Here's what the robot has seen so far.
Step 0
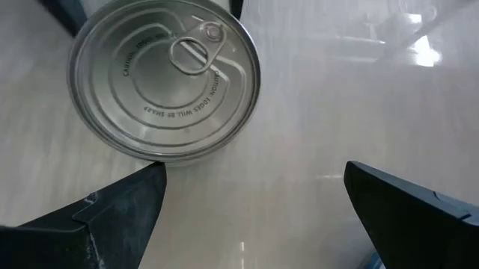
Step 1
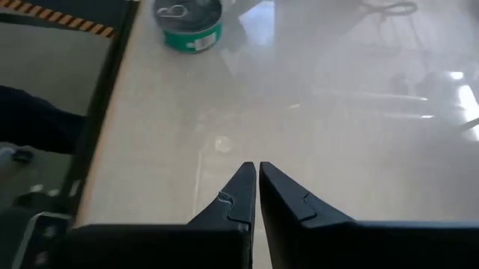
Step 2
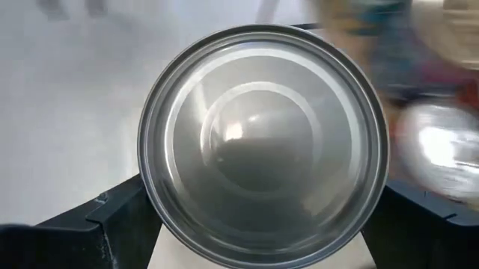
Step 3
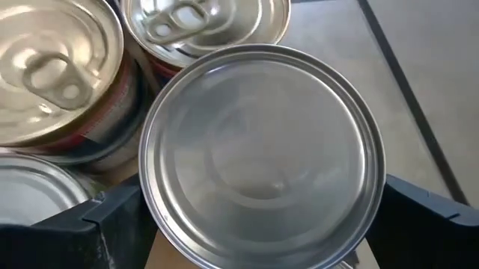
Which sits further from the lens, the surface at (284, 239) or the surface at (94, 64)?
the surface at (94, 64)
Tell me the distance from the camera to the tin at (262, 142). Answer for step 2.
81 millimeters
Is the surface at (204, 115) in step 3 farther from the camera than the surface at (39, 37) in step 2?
nope
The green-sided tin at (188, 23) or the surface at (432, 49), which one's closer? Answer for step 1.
the green-sided tin at (188, 23)
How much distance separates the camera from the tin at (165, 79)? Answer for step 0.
115 millimeters
